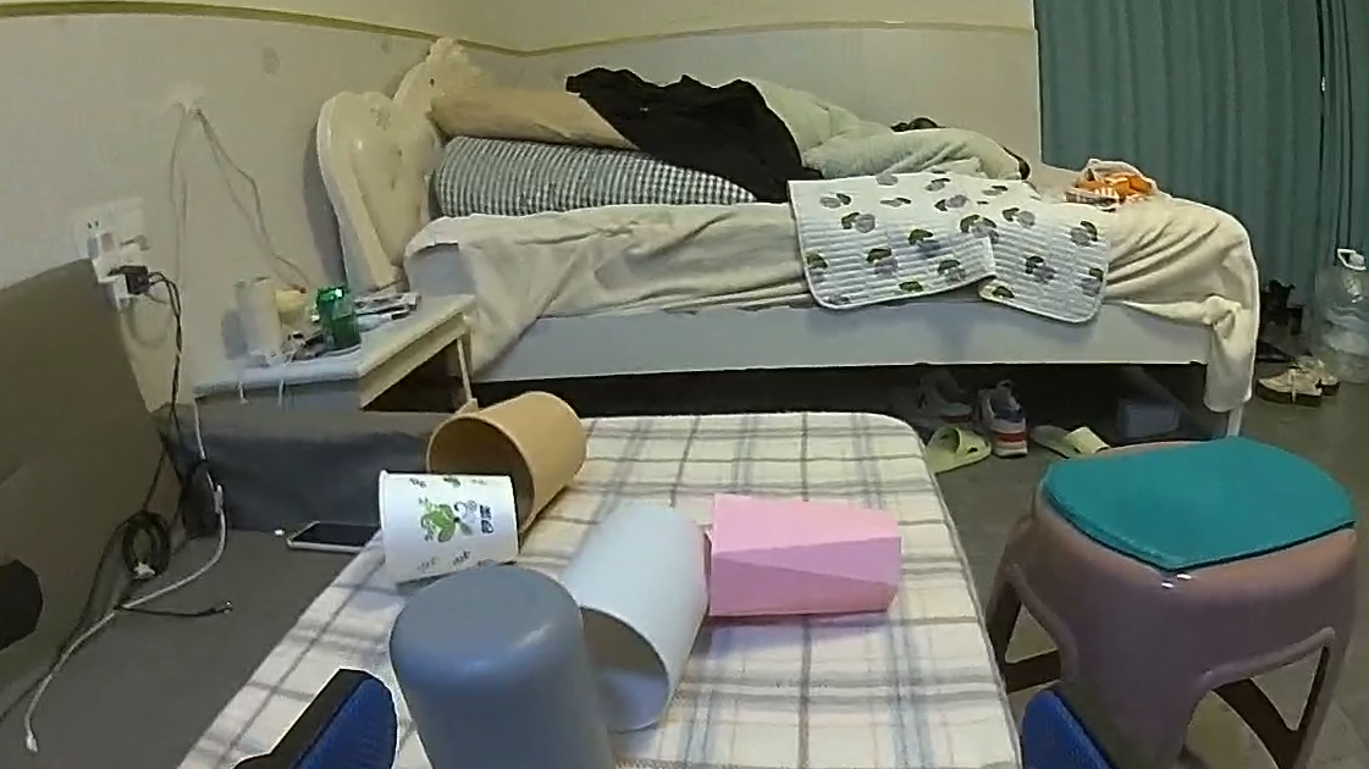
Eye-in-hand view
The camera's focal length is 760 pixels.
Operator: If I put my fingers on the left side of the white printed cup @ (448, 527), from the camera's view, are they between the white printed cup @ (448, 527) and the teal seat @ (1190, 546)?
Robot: no
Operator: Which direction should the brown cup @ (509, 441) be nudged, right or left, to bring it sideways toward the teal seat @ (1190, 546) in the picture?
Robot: right
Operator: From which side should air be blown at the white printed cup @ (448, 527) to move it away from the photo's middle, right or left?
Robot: right
